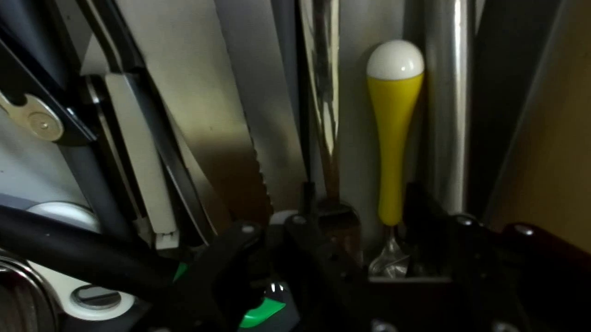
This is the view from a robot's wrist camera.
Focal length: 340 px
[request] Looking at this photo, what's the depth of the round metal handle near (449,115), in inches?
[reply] 6.3
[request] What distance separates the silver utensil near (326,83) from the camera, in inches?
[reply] 6.8
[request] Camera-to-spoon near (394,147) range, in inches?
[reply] 7.4
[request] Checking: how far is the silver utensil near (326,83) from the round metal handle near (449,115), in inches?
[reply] 2.4
